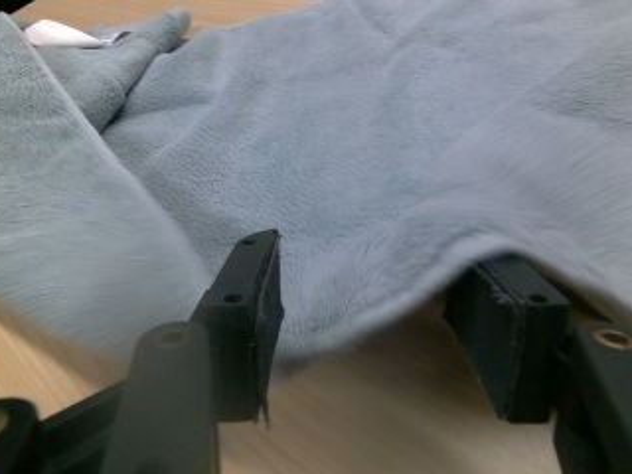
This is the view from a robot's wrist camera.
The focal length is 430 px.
Given the point at (x=232, y=81) and the point at (x=500, y=364), return the one farther from the camera.
the point at (x=232, y=81)
How far does the point at (x=143, y=220) sit from the point at (x=232, y=81)?
13.4 cm
I'm trying to tell which is farther from the camera, the point at (x=188, y=265) or the point at (x=241, y=348).
the point at (x=188, y=265)
Need the closer of the point at (x=143, y=220) and the point at (x=397, y=103) to the camera.
the point at (x=143, y=220)
What's the depth of the point at (x=305, y=170) in this frame?
21.9 cm
